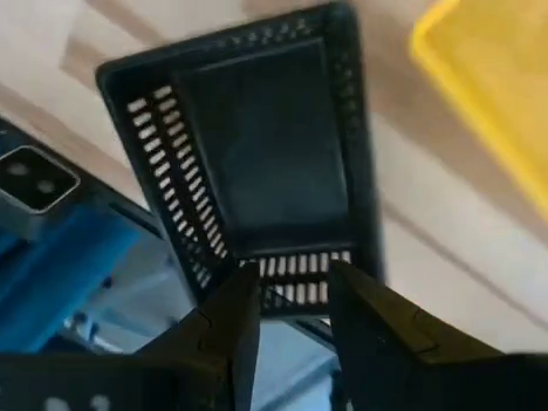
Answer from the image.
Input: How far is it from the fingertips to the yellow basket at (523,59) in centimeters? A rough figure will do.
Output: About 16 centimeters.
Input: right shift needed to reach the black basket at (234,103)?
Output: No.
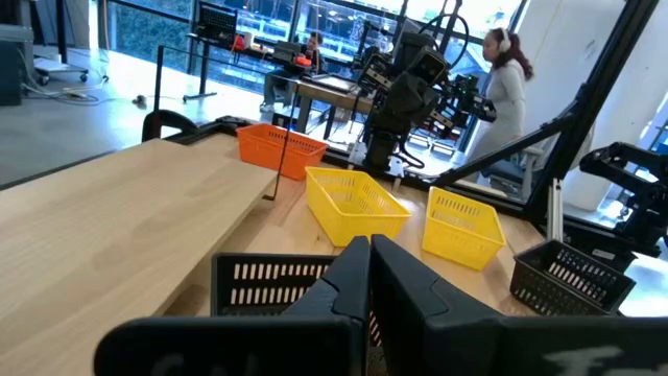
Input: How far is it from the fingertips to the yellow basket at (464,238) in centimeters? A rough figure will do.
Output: About 40 centimeters.
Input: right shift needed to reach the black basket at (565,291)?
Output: Yes.
